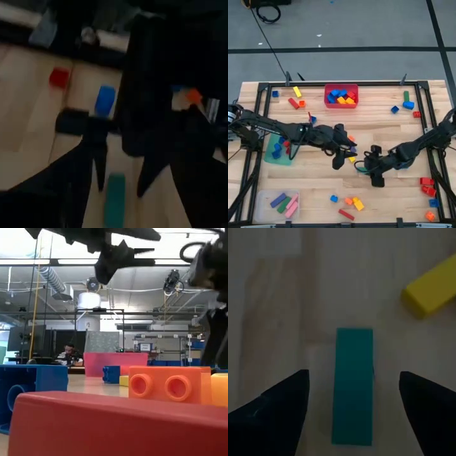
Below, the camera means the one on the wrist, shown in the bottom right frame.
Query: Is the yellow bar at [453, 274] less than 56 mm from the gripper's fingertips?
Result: No
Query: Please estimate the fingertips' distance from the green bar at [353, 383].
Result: 15 mm
